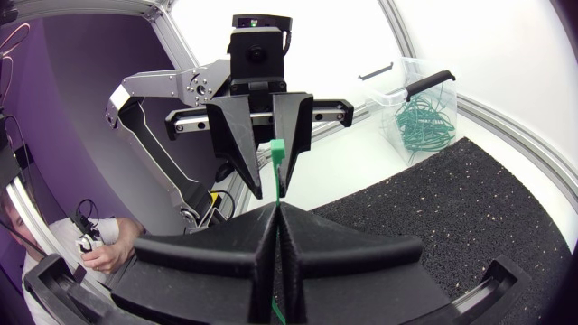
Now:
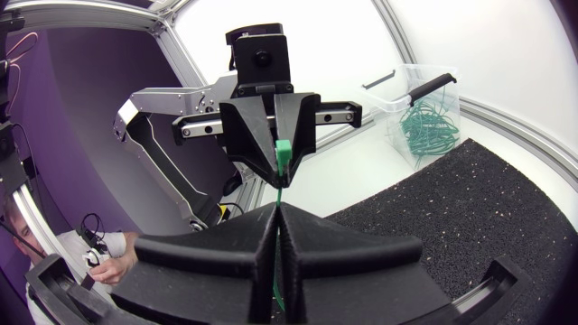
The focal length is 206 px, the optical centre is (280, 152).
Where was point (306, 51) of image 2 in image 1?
[303, 39]
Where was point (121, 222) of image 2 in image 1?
[115, 208]
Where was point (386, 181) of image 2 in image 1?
[378, 174]
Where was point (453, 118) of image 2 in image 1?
[450, 115]
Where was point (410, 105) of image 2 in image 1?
[406, 100]
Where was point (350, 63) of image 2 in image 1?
[347, 53]
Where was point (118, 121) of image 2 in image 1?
[110, 107]
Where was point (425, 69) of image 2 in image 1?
[424, 63]
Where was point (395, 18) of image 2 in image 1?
[395, 11]
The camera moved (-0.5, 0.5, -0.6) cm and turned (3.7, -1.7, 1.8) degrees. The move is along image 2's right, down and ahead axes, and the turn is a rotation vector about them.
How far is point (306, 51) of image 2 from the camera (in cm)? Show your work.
In image 1: (303, 39)
Lens distortion: too large to triangulate
Depth by eye ≈ 63.7 cm
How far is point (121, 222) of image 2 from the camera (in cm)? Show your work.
In image 1: (115, 208)
Lens distortion: too large to triangulate
Depth by eye ≈ 106.1 cm
